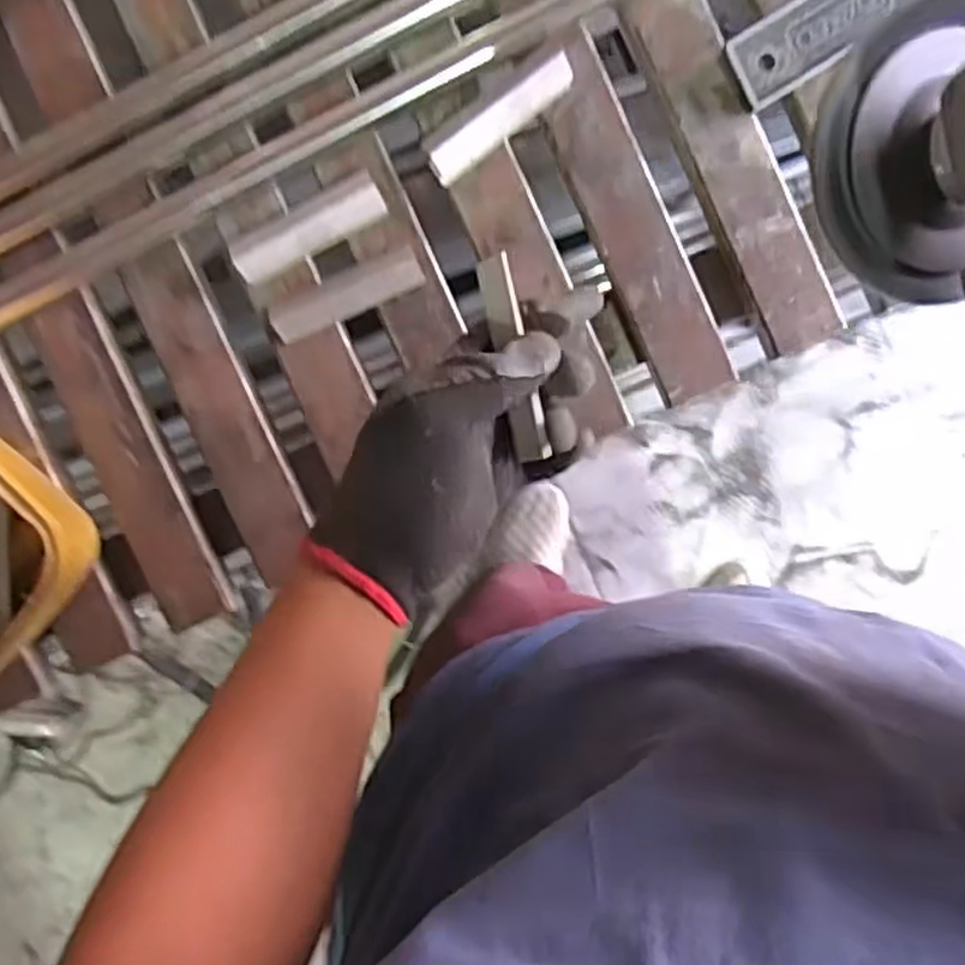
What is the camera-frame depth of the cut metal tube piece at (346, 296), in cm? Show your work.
Edges: (271, 328), (419, 264)
Actual size parallel to the image plane ≈ 10.8 cm
Size in pixels = √((419 - 271)² + (328 - 264)²) = 161 px
Focal length ≈ 840 px
Distance = focal length × actual size / size in pixels = 840 × 10.8 / 161 = 56.3 cm
